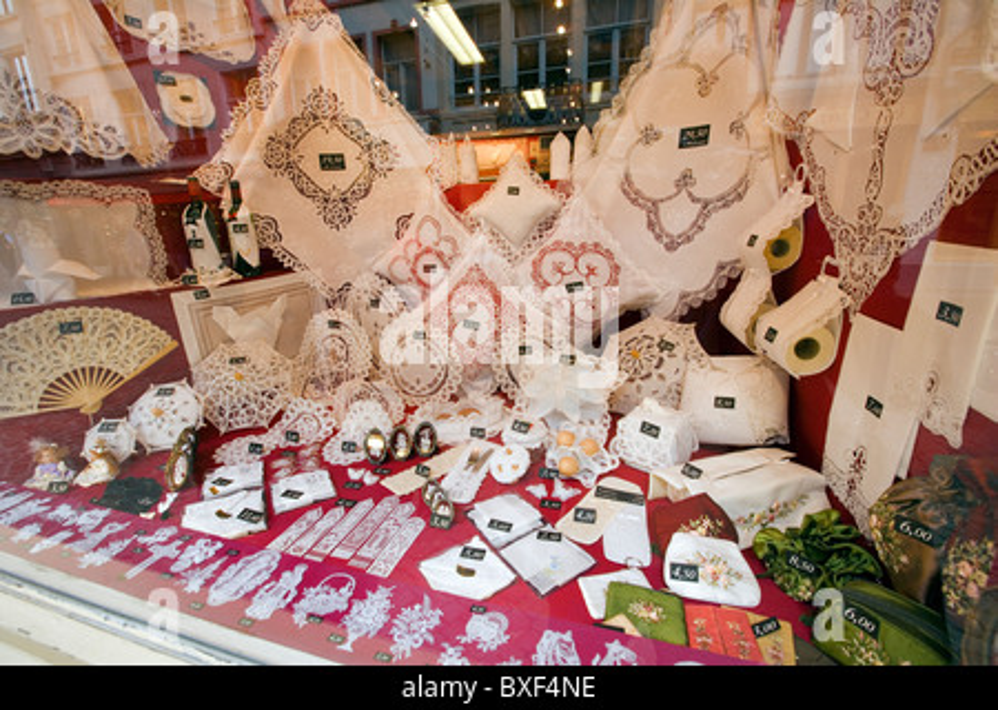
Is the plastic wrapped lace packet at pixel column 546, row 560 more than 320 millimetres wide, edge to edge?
nope

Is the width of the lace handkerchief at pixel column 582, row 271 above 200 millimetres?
yep

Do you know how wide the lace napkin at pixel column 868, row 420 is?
138 millimetres

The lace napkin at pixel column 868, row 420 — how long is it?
Approximately 325 millimetres.

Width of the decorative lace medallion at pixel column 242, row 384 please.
roughly 202 millimetres

